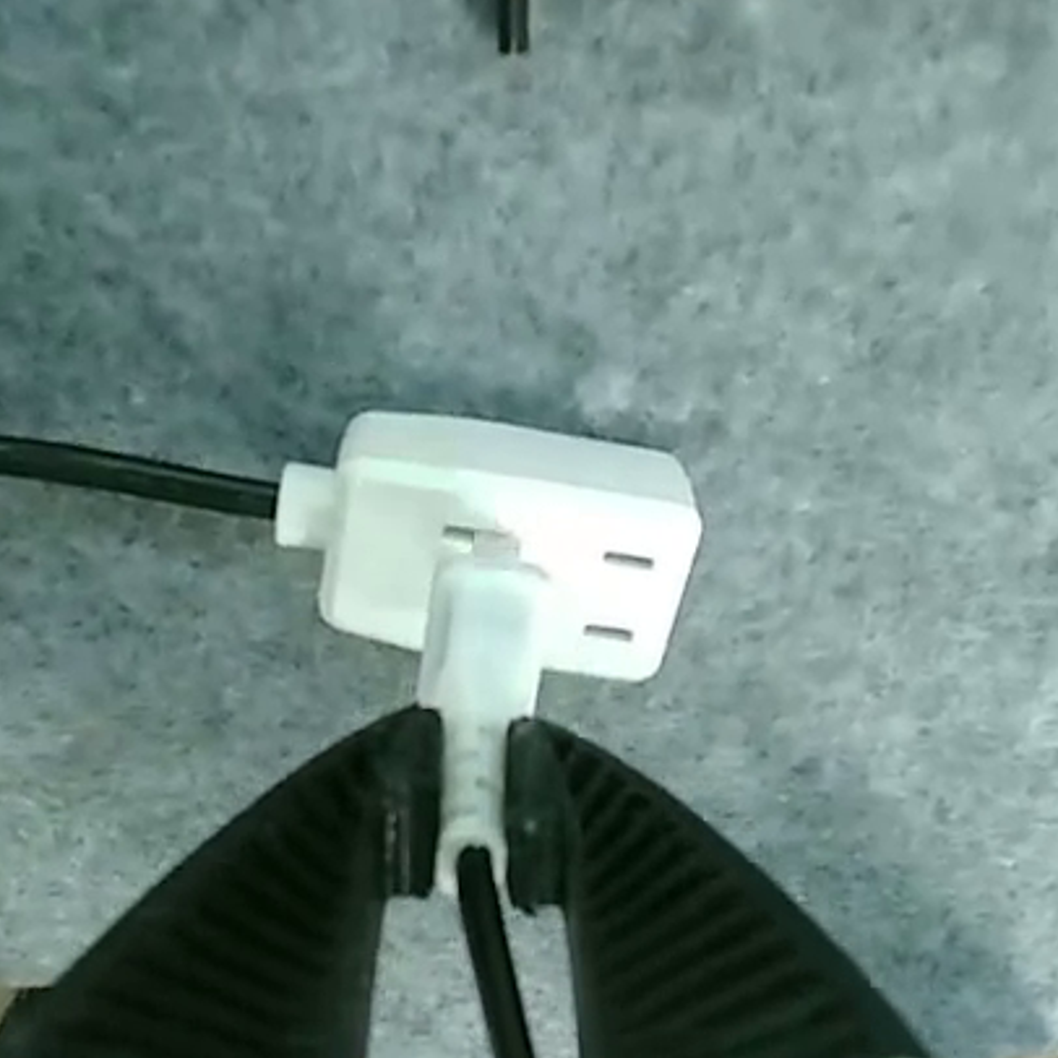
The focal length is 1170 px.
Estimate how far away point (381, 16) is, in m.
0.141
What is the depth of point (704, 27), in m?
0.143
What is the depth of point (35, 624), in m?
0.179
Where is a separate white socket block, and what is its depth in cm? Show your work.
Location: (598, 514)
Edge pixels: (280, 511), (690, 570)
Size in the image = √((690 - 280)² + (570 - 511)²) = 414 px
Real size ≈ 5.5 cm
Depth = focal length · real size / size in the image = 1170 · 5.5 / 414 = 15.5 cm
